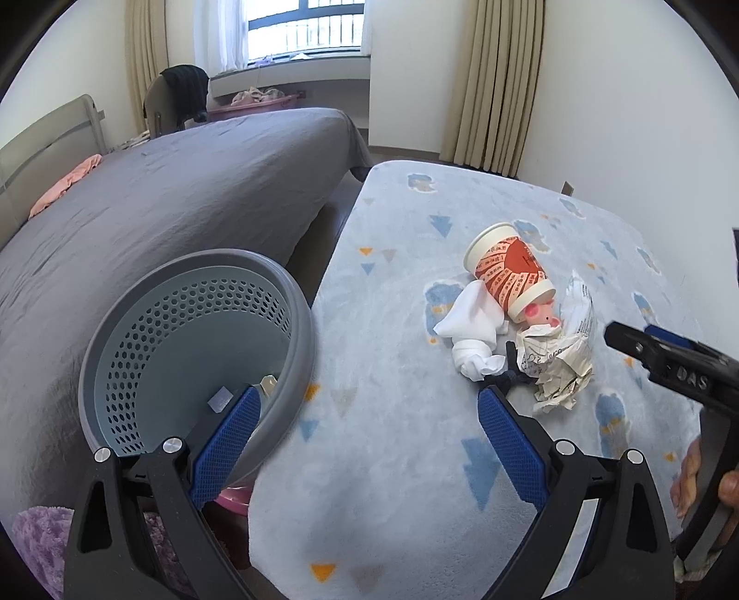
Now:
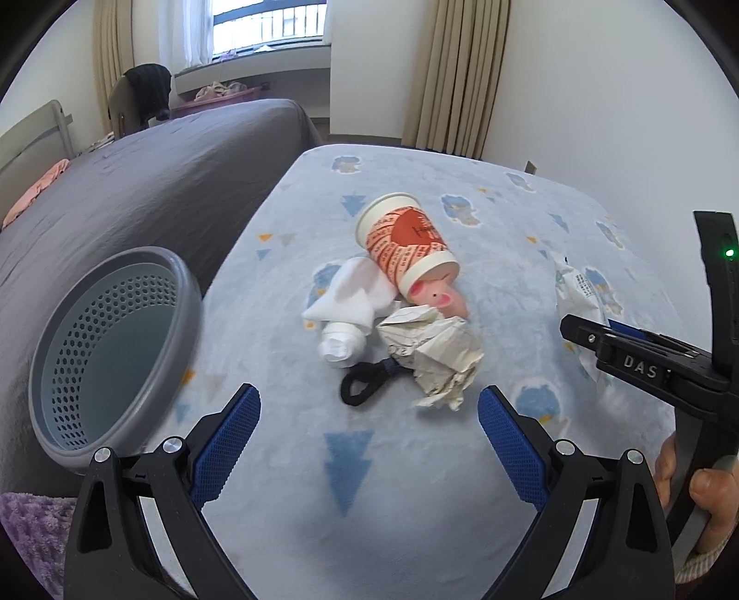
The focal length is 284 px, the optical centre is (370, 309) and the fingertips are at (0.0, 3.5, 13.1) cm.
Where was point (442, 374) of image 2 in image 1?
[567, 379]
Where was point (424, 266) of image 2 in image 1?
[535, 291]
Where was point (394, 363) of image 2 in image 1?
[516, 373]
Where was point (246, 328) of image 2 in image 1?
[369, 342]
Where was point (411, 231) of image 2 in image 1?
[522, 260]
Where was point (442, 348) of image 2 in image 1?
[574, 356]
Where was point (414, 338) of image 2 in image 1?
[547, 349]
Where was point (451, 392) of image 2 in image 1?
[570, 394]
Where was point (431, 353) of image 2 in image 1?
[567, 360]
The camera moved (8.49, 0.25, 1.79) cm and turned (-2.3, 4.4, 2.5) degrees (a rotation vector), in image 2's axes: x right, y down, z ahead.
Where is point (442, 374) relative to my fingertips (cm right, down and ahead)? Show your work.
Same point in image 1: (567, 379)
Lens distortion: too large to triangulate
Depth by eye ≈ 15.5 cm
Right of the camera ≈ 4.1 cm
Down from the camera ≈ 3.7 cm
From the fingertips = (right, down, depth) − fingertips = (4.1, 3.7, 15.5) − (0.0, 3.5, 13.1) = (4.1, 0.2, 2.4) cm
If I closed now, would that point be between the fingertips? no
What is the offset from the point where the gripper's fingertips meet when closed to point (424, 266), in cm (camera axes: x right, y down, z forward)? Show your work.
Same point in image 1: (535, 291)
Lens distortion: too large to triangulate
Depth by eye ≈ 20.8 cm
Right of the camera = (x − centre x) × depth / focal length = (424 − 370) × 20.8 / 284 = 4.0 cm
Down from the camera = (y − centre y) × depth / focal length = (266 − 309) × 20.8 / 284 = -3.1 cm
From the fingertips = (right, down, depth) − fingertips = (4.0, -3.1, 20.8) − (0.0, 3.5, 13.1) = (4.0, -6.6, 7.7) cm
If I closed now, would that point be between the fingertips? no
